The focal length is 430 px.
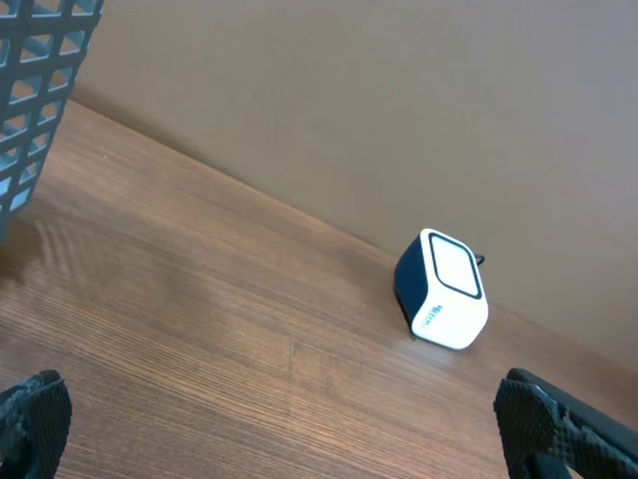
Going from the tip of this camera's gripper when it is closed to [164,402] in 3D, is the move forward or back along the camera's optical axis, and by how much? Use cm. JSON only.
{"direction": "forward", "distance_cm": 17.8}

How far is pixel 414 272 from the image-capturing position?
53.6cm

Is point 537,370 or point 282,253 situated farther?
point 537,370

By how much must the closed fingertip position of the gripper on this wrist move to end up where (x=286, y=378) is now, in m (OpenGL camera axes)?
(-0.018, -0.078, -0.252)

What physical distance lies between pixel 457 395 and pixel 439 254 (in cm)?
16.2

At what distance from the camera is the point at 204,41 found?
53.1cm

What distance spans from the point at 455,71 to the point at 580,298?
42.2 centimetres

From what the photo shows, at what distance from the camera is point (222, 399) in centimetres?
29.8

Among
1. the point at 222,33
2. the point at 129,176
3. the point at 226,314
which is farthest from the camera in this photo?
the point at 222,33

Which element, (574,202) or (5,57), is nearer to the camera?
(5,57)

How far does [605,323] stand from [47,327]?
800 mm

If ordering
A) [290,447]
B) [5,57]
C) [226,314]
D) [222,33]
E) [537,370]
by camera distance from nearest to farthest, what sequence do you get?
[5,57] → [290,447] → [226,314] → [222,33] → [537,370]

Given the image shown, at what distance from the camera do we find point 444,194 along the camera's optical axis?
0.629 metres

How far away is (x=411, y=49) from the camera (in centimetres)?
53.8

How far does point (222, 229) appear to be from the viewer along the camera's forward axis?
0.483 m

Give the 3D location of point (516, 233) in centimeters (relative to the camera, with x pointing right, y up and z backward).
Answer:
(29.0, 0.9, -65.7)

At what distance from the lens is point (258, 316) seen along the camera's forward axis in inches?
15.46

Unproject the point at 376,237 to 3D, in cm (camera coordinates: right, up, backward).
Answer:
(8.6, 0.3, -66.2)

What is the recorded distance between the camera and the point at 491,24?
0.526 m

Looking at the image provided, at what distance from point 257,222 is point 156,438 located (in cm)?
32.0

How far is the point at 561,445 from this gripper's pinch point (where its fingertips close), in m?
0.053

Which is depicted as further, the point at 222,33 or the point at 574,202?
the point at 574,202

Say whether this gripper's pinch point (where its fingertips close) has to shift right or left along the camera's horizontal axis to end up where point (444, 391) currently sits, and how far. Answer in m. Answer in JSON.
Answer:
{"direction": "right", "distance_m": 0.135}

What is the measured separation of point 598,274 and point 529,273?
0.340 feet

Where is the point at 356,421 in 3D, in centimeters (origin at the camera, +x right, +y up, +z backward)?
(3.0, -14.6, -34.9)

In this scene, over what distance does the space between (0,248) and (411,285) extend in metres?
0.418

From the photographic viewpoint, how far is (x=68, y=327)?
27.8 cm
